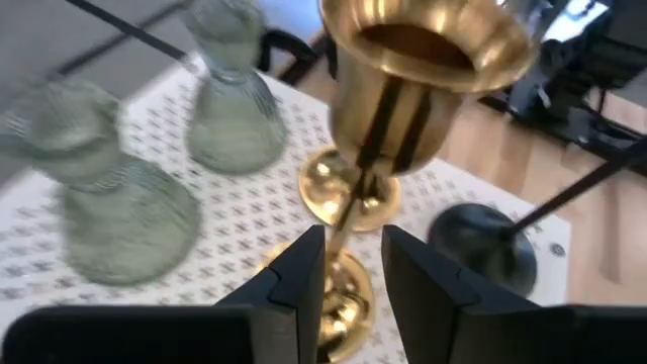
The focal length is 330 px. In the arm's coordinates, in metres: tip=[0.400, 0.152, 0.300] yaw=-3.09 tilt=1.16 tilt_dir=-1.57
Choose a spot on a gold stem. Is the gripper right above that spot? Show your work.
Gold stem: at (344, 218)
Going straight down, the gripper lands at: (330, 336)
Gap right in the picture ≈ 0.007 m
Gap up in the picture ≈ 0.062 m
Picture right, in the arm's axes = (cos(yaw), sin(yaw)) = (cos(-3.09), sin(-3.09)) = (-0.999, -0.052)
Picture up, in the arm's axes = (-sin(yaw), cos(yaw)) = (0.052, -0.999)
Move = gap right * picture right + gap up * picture up = 0.007 * (-0.999, -0.052) + 0.062 * (0.052, -0.999) = (-0.004, -0.062) m
Goal = tip + move = (0.400, 0.152) + (-0.004, -0.062) = (0.396, 0.090) m
Distance to move = sqrt((-0.004)^2 + (-0.062)^2) = 0.062 m
Lined up (within 0.02 m)? 0.062 >= 0.02, so no
